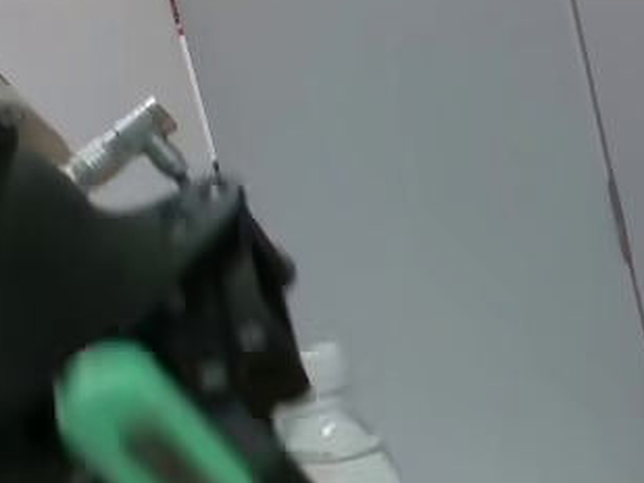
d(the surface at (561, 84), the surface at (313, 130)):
243 mm
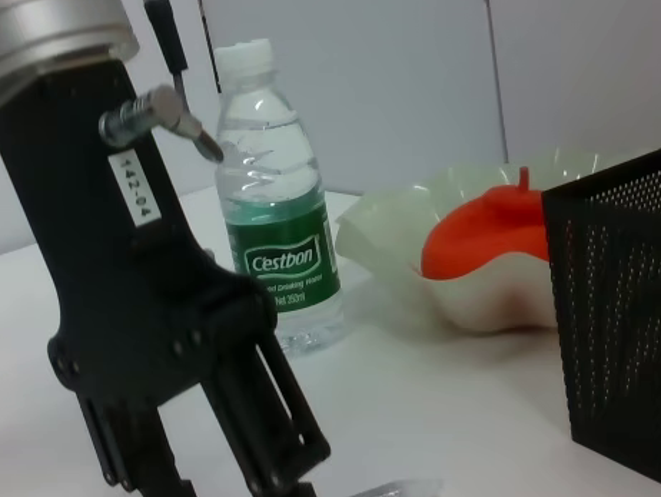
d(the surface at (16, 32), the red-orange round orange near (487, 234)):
309 mm
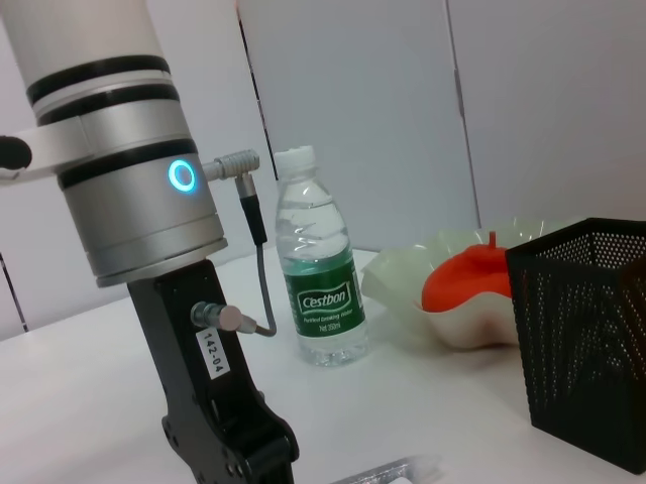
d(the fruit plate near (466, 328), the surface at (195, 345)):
257 mm
